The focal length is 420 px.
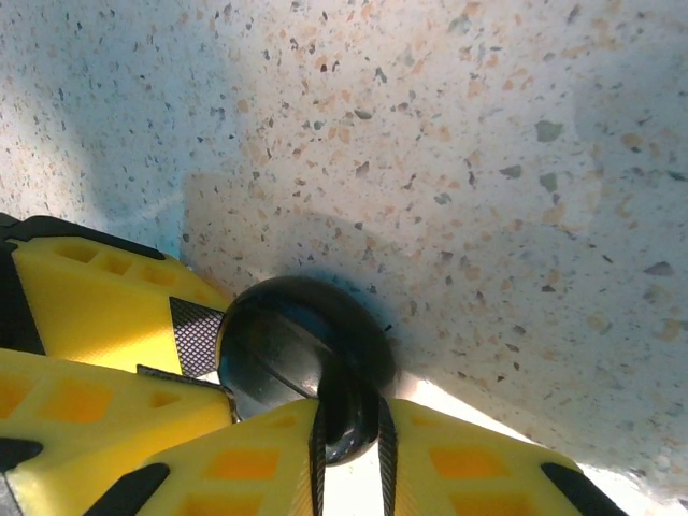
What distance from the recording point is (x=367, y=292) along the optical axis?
10.3cm

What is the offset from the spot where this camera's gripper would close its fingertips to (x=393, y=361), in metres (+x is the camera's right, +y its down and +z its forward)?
(0.010, -0.012, 0.005)

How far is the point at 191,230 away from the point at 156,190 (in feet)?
0.07

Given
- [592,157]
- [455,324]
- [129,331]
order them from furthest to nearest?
[129,331], [455,324], [592,157]

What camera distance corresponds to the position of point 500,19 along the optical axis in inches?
2.85

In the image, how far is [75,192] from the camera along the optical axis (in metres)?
0.17

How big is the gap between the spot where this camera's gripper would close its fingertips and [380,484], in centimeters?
3.9

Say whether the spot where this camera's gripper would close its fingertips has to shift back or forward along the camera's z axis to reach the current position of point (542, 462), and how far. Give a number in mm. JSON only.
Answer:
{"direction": "back", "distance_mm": 32}

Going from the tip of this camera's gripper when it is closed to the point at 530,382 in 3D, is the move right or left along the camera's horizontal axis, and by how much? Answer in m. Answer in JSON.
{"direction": "right", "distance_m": 0.037}

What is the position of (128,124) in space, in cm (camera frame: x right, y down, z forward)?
(-7.2, -4.6, 13.9)

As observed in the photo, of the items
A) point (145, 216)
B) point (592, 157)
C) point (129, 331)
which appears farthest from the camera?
point (145, 216)

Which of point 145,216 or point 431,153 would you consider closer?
point 431,153

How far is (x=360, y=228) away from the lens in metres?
0.10

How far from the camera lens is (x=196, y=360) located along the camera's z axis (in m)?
0.12

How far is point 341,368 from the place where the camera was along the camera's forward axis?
0.09 m

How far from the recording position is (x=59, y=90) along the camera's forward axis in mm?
157

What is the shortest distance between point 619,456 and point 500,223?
0.166 ft

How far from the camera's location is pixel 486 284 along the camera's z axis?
0.283 ft

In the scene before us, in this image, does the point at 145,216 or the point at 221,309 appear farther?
the point at 145,216

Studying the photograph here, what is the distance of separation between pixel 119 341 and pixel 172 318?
1.6 centimetres

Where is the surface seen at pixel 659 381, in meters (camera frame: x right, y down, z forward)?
(0.055, 0.021, 0.074)

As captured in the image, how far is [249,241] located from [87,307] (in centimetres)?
4.6

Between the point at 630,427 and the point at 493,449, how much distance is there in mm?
32

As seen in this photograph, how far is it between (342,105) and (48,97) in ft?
0.45

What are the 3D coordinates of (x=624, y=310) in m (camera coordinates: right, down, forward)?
(0.049, 0.008, 0.074)

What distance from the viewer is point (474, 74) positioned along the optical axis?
0.08 m

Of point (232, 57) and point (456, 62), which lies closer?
point (456, 62)
